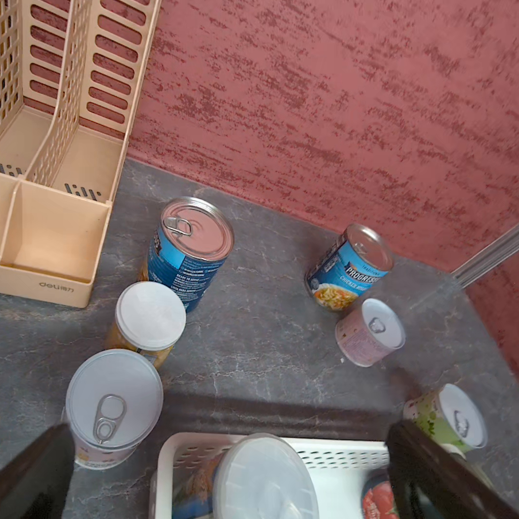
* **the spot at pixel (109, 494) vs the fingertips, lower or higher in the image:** Lower.
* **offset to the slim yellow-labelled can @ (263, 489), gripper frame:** Right by 1 inch, down by 4 inches and forward by 2 inches.
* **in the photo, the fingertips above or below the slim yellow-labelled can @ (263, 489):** Above.
